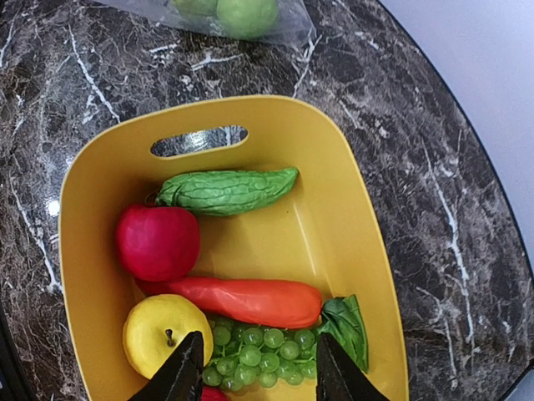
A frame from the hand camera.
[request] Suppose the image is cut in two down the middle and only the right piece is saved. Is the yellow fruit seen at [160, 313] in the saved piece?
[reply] no
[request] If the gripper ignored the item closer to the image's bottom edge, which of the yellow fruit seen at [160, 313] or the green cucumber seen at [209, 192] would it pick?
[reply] the green cucumber
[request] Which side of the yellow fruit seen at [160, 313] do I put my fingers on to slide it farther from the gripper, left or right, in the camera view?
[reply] right
